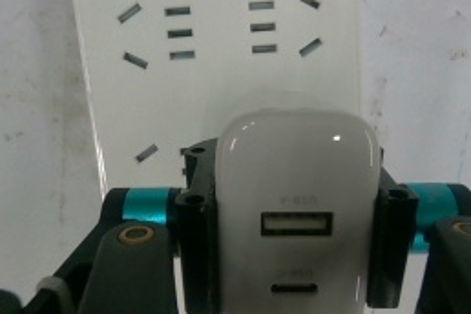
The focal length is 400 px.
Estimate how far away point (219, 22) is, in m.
0.12
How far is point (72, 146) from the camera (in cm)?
15.3
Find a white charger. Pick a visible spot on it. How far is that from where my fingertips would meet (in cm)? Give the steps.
Where the fingertips would meet: pixel (279, 216), depth ≈ 11.2 cm
White charger: pixel (293, 240), depth ≈ 9.0 cm
Ahead = object depth - fingertip depth = 9.0 - 11.2 = -2.2 cm
Right of the fingertips ≈ 0.1 cm
Down from the fingertips ≈ 0.4 cm
Straight-line distance = √(ahead² + right² + down²) = √((-2.2)² + 0.1² + 0.4²) = 2.2 cm
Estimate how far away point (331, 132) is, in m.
0.08
